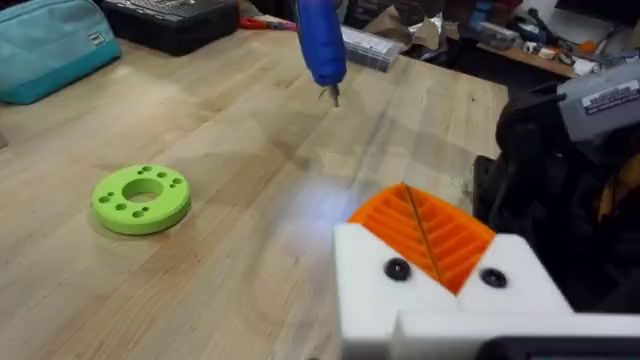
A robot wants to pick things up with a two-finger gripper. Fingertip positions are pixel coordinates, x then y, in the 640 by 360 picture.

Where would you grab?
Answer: [[90, 195], [142, 201]]

